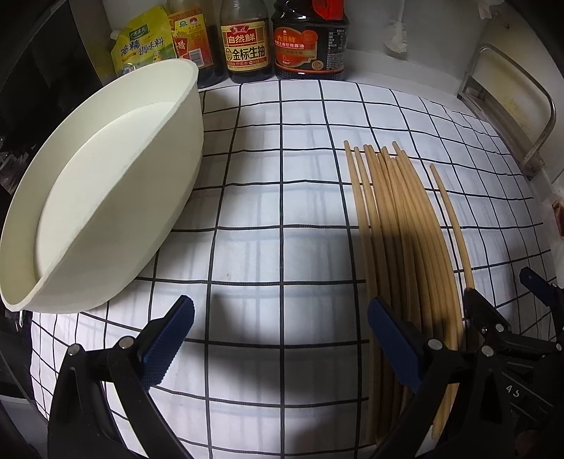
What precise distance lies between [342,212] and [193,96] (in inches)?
5.17

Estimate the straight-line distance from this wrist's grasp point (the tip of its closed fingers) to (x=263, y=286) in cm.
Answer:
1.1

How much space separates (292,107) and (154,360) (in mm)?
242

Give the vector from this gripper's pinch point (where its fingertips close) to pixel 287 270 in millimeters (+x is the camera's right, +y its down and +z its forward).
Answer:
(4, -14, 5)

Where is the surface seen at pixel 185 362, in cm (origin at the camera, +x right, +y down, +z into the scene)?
(-6.1, 7.9, 11.1)

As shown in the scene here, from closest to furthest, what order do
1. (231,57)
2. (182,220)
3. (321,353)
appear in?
1. (321,353)
2. (182,220)
3. (231,57)

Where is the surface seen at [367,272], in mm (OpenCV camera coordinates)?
(56, 23, 132)

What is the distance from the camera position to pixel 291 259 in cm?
13.9

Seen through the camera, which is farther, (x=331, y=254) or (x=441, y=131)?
(x=441, y=131)

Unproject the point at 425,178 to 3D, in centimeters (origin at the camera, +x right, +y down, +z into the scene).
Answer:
(13.6, -5.6, 16.6)

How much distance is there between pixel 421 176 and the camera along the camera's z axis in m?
0.167

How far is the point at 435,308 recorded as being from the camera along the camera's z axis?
4.51 inches

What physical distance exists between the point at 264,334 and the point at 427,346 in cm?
8.9

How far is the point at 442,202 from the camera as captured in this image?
154 millimetres

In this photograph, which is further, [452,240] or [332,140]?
[332,140]

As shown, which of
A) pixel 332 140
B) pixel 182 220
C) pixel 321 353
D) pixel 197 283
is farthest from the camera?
pixel 332 140

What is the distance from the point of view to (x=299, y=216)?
15.1 centimetres

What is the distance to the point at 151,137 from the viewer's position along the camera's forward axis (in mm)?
80

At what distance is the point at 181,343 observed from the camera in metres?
0.087

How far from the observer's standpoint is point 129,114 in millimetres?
201

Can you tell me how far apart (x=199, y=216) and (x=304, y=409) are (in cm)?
15.1

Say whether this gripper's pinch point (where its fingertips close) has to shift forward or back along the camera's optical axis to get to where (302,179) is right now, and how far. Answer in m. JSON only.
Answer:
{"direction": "forward", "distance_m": 0.035}

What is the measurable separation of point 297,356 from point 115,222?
0.397ft

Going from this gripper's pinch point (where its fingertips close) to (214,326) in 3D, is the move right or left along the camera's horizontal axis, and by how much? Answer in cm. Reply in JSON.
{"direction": "left", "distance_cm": 4.1}

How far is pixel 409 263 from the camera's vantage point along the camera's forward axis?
0.429 ft

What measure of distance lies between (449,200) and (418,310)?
0.375ft

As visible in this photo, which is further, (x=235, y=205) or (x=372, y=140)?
(x=372, y=140)
